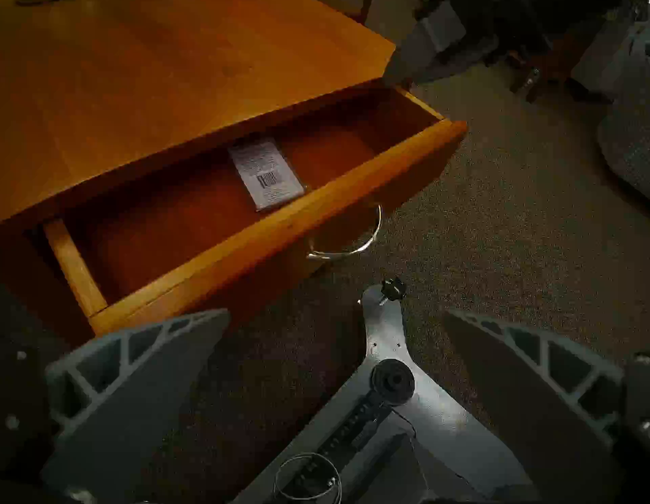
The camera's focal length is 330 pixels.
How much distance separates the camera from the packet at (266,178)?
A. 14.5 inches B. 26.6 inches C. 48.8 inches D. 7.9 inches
A
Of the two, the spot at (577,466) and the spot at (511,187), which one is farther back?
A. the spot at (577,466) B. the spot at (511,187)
B
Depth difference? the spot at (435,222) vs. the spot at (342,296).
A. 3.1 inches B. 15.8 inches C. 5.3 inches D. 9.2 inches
D
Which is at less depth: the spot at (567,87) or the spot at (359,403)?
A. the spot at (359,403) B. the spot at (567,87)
A
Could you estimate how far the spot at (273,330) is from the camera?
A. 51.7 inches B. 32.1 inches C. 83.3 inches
B
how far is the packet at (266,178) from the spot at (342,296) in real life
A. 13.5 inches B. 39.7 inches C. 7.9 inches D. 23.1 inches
D
